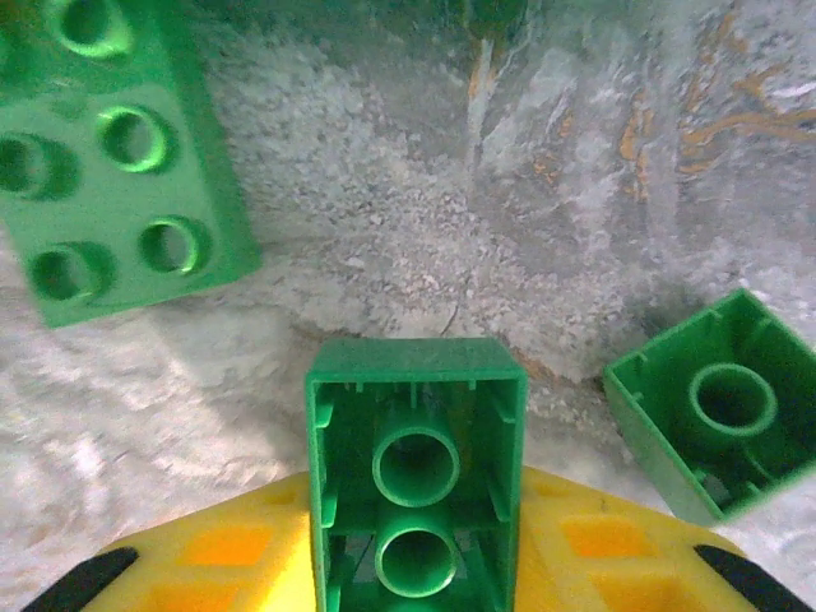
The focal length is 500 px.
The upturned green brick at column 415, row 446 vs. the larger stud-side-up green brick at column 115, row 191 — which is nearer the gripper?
The upturned green brick

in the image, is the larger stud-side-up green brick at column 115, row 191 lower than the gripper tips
No

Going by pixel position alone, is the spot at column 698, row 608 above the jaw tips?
No

